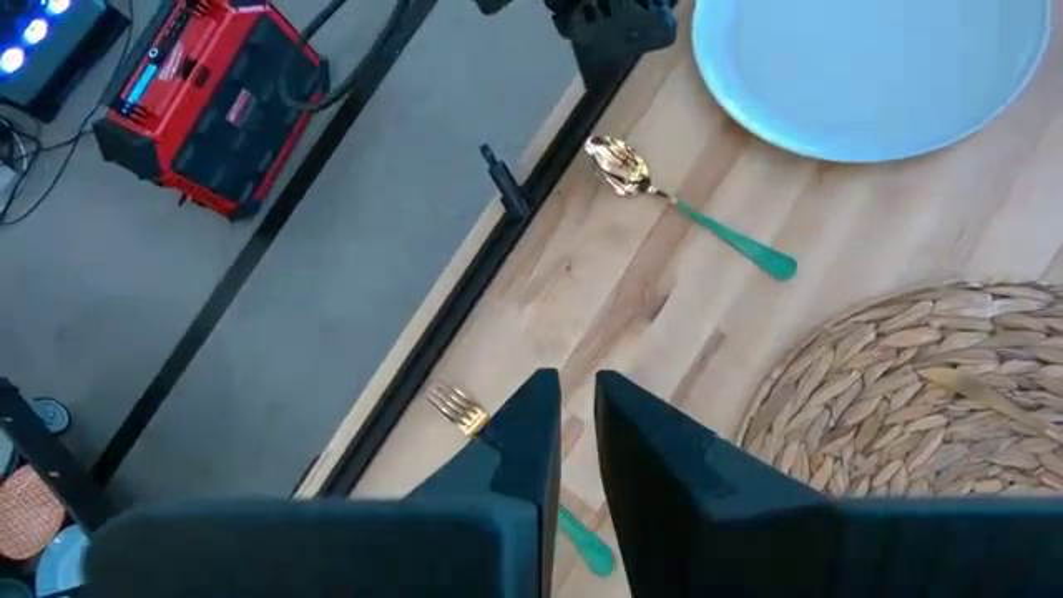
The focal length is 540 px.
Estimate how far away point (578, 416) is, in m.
0.45
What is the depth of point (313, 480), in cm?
47.4
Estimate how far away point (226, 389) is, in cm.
151.5
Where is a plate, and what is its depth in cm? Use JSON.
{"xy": [861, 82], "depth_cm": 45.0}
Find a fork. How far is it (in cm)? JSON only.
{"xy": [449, 399], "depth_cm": 46.9}
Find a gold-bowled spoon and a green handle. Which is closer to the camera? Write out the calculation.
Gold-bowled spoon: at (622, 166), depth ≈ 48.0 cm
Green handle: at (592, 547), depth ≈ 42.1 cm
Depths: 42.1 < 48.0
Closer to the camera: green handle
